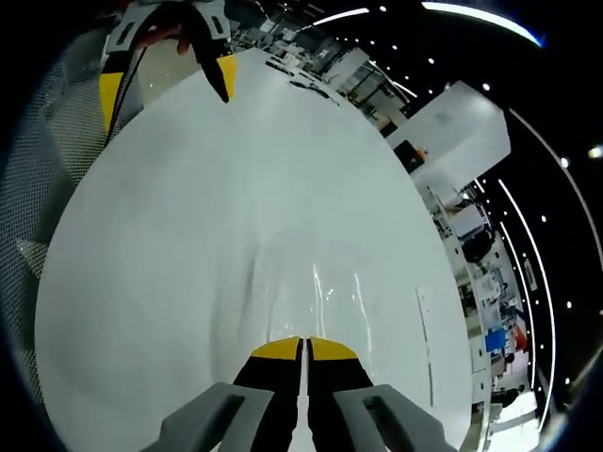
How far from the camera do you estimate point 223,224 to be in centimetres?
18.5

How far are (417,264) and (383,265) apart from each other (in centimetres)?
20.7

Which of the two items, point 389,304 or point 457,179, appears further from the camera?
point 457,179

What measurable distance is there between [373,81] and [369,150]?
5490 millimetres

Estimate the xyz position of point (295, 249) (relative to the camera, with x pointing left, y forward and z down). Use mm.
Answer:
(8, 230, 7)

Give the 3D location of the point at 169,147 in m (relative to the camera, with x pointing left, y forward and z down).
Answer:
(0.157, 0.176, -0.113)

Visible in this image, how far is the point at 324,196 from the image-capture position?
324 mm

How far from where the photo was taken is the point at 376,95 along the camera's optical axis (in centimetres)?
421.5

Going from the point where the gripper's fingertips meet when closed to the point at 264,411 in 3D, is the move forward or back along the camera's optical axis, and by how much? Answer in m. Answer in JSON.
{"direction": "back", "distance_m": 0.086}

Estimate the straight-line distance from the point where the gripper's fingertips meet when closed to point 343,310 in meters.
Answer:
0.116

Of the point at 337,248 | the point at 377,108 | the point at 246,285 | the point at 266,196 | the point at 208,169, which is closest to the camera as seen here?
the point at 246,285

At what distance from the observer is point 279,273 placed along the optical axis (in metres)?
0.201

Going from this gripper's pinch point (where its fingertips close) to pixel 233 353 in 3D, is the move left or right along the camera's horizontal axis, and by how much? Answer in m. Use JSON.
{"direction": "left", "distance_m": 0.067}

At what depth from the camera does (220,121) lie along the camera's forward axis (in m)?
0.252

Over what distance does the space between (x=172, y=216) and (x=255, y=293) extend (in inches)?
4.18

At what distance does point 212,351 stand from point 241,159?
229 mm

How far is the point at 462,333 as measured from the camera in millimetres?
583

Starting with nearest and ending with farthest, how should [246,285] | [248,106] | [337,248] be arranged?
[246,285] < [337,248] < [248,106]

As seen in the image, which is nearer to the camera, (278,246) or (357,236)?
(278,246)

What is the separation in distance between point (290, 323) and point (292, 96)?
2.132ft

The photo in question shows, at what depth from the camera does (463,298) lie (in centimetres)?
308.9

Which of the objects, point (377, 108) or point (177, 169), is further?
point (377, 108)

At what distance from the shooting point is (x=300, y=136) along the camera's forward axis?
0.385 m

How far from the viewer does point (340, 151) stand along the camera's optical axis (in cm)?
48.7

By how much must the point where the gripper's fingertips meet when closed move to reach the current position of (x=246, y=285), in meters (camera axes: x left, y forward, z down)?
(0.062, 0.045, -0.016)

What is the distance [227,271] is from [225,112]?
0.279m

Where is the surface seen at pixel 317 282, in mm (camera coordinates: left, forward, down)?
(-18, 228, 47)
